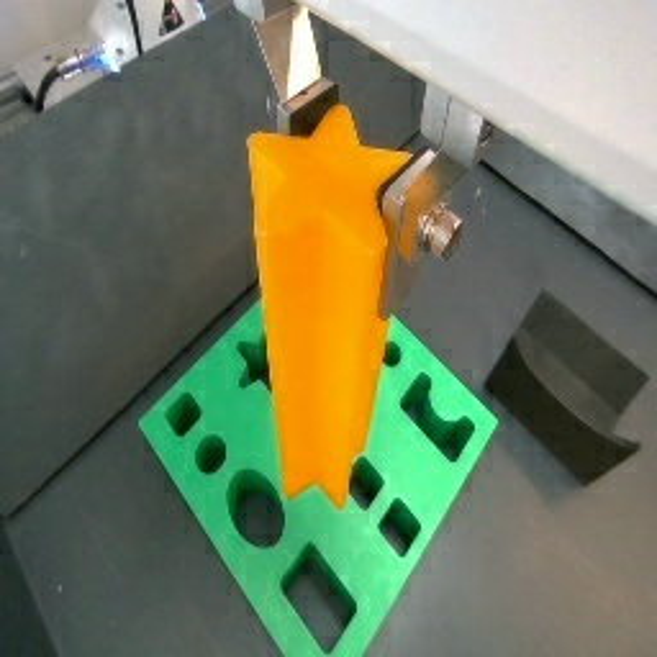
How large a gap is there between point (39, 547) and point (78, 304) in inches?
6.60

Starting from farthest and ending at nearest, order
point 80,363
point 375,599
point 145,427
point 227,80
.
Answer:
point 227,80 → point 80,363 → point 145,427 → point 375,599

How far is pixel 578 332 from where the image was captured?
0.437 meters

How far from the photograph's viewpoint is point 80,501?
1.228 ft

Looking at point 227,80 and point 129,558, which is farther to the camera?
point 227,80

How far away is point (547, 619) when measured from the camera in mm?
347

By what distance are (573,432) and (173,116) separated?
457mm

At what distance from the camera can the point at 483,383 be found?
442 millimetres

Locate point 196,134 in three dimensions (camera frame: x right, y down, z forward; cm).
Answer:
(-13.3, -15.7, 42.7)

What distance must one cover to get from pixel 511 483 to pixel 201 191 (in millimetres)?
394

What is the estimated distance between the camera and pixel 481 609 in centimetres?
34.9

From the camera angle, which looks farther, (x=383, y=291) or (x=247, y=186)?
(x=247, y=186)

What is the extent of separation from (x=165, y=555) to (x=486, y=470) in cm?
31.1

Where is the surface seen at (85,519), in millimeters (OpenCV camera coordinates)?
(-217, 130, 367)

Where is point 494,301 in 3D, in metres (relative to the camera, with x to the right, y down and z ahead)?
(0.211, -0.027, 0.489)

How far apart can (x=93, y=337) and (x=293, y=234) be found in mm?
343

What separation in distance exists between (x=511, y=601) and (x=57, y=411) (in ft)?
1.424

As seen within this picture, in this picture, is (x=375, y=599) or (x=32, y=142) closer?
(x=375, y=599)

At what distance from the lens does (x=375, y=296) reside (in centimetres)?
12.3

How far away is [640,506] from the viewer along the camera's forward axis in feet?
1.280

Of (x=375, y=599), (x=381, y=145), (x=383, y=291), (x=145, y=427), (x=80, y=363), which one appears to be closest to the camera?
(x=383, y=291)

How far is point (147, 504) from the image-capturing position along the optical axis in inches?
14.77

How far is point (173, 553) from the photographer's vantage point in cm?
35.9
